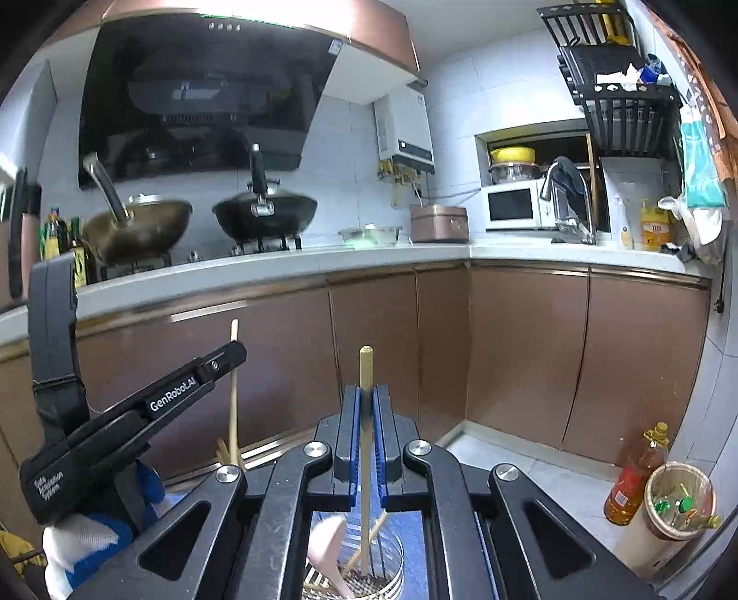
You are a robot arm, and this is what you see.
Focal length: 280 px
Who's closer to the camera, the spot at [204, 325] or the pale spoon near [327, 549]? Reply in plain English. -> The pale spoon near [327, 549], I think.
What's the range from the camera to the spot at [272, 304]? Reply in plain English. -> 52.0 cm, roughly.
Check whether the distance from the camera to the spot at [318, 80] exceeds 40 cm. -> yes
What is the depth value of the spot at [324, 146]? Reply in plain English. -> I'd say 113.9 cm.
Which is closest to the camera between the spot at [447, 367] and the spot at [157, 284]? Reply in plain English. -> The spot at [157, 284] sits closer.
What is the depth value of the spot at [499, 347]? Reply in plain English. -> Somewhere near 94.0 cm.
